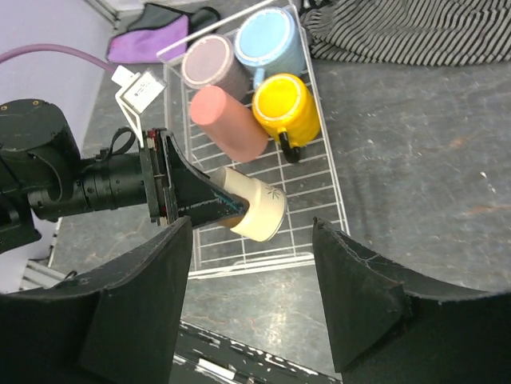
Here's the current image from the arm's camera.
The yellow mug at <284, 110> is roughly 3.1 inches across.
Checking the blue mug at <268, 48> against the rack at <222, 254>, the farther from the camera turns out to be the rack.
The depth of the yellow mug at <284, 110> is 17.0 inches.
